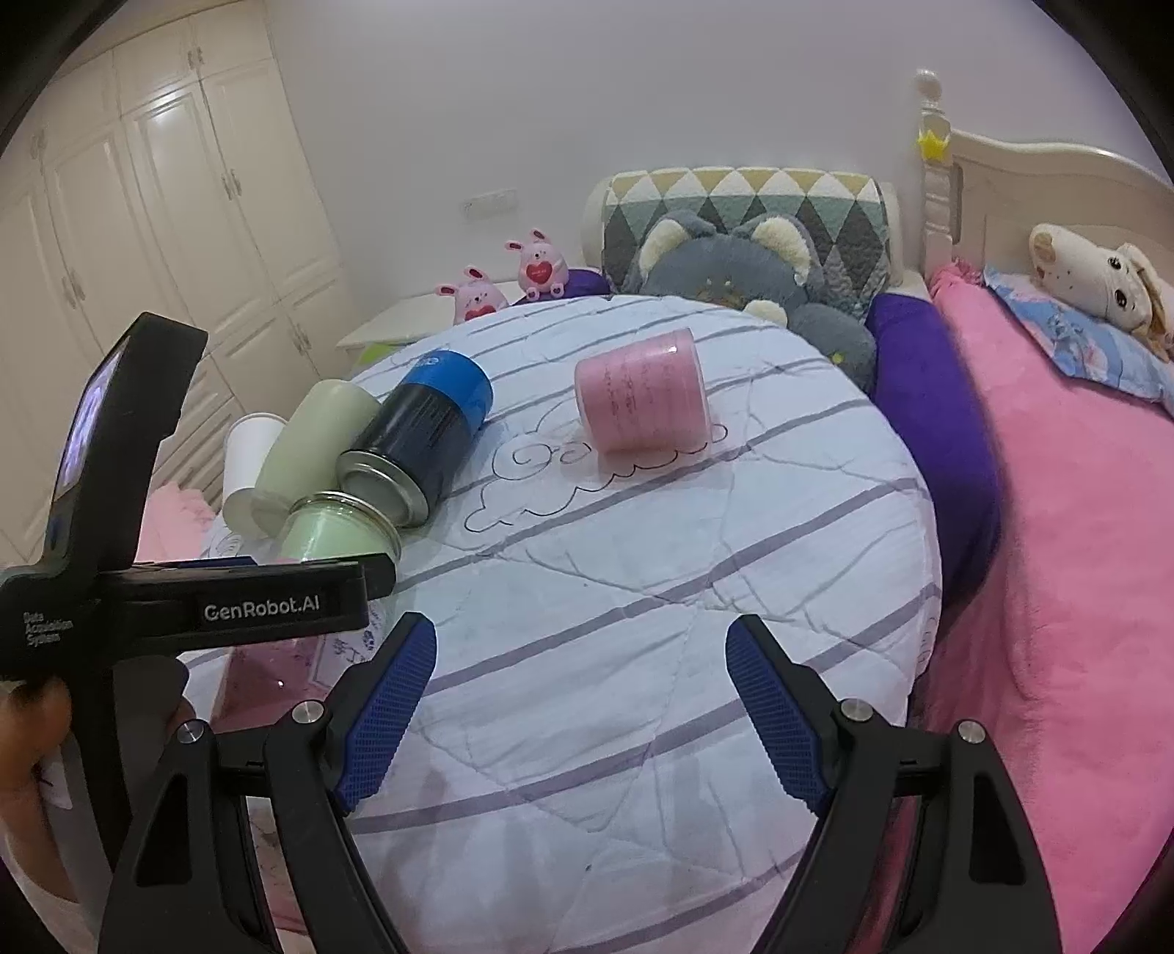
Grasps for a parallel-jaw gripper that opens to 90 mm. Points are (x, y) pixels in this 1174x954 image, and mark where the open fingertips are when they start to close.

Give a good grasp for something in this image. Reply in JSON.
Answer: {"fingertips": [[566, 406], [723, 397]]}

